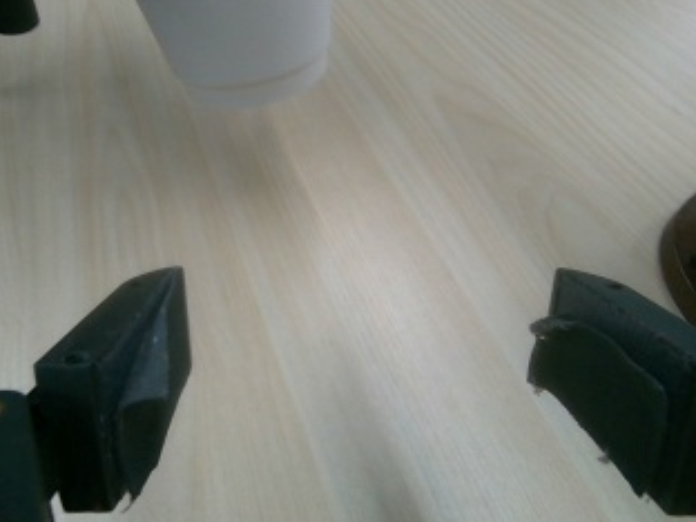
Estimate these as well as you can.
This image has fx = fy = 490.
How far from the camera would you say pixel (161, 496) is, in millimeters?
153
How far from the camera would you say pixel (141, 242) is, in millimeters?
211
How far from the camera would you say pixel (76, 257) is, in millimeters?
204
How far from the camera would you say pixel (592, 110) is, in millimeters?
273
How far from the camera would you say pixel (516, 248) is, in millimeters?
216
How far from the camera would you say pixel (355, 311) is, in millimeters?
195
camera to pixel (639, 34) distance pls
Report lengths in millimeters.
318
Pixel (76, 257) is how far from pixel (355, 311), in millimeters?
123
